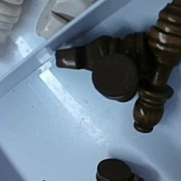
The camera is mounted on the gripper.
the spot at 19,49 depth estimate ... 13.1 cm
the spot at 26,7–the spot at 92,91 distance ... 5.0 cm
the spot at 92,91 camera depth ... 12.5 cm
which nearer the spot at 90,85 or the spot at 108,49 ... The spot at 108,49
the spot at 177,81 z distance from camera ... 11.1 cm
